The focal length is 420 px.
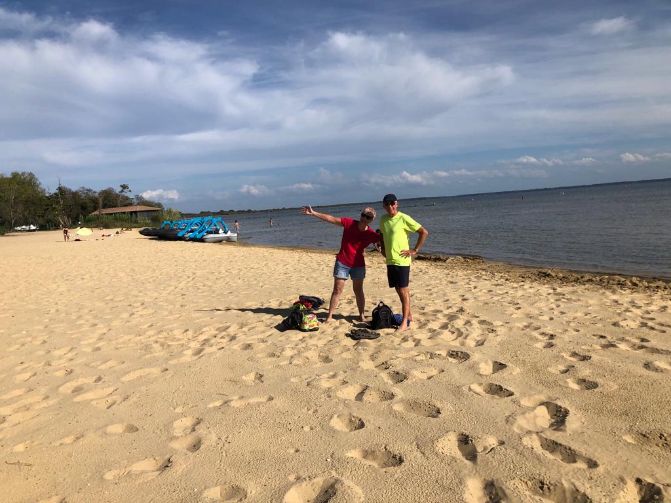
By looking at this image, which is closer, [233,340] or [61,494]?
[61,494]

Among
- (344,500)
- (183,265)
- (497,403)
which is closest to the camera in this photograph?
(344,500)

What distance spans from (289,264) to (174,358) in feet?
25.4

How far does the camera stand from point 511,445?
2605 mm

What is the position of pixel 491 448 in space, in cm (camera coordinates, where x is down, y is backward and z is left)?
(121, -259, -96)

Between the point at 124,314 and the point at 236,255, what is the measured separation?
9.18 meters

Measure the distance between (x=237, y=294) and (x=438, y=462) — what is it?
599cm

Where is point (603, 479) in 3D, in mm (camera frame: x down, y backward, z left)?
(1233, -2271, -1453)

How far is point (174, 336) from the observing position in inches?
209

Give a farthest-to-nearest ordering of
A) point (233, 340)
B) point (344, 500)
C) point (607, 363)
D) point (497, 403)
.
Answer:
point (233, 340)
point (607, 363)
point (497, 403)
point (344, 500)

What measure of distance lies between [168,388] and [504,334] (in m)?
3.59

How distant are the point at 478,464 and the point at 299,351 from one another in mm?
2432

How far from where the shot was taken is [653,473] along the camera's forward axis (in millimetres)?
2299

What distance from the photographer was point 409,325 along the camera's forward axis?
5.25 m

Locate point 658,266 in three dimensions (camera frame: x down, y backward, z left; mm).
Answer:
(399, -11359, -8758)

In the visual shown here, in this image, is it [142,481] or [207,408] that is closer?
[142,481]

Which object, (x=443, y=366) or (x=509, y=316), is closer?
(x=443, y=366)

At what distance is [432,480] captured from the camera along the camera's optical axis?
232cm

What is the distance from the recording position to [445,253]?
664 inches

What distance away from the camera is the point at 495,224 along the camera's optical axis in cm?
3062

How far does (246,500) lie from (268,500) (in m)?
0.12

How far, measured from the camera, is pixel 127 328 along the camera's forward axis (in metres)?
5.81

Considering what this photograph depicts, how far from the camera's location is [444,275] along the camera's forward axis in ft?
31.6
